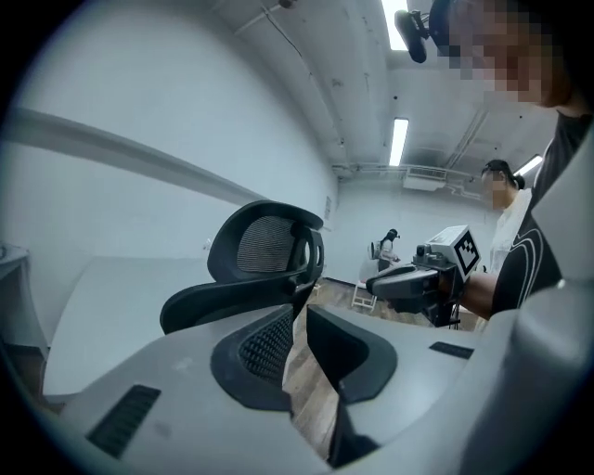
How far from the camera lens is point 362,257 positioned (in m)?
3.34

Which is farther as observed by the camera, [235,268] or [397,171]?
[397,171]

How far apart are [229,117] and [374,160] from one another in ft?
9.95

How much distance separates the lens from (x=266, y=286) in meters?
0.24

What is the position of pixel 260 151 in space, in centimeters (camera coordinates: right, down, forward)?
(-39.7, -87.2, 128.6)

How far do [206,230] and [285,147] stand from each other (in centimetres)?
135.9

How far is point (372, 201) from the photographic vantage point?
3338mm

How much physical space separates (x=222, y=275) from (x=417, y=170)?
144.85 inches

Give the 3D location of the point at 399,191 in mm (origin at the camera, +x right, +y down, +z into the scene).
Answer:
(2555, -1142, 3033)

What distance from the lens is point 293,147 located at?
1752mm

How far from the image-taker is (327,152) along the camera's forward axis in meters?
2.68

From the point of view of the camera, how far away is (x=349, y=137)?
2296 millimetres

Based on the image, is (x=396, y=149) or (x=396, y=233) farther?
(x=396, y=233)

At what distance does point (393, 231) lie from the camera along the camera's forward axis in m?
2.89

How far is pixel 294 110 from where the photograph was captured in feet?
5.19

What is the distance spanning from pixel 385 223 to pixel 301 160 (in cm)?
256.4

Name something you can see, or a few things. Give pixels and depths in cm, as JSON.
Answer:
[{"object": "chair", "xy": [264, 250], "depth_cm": 28.0}]

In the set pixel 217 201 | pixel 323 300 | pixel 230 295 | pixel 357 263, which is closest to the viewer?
pixel 230 295
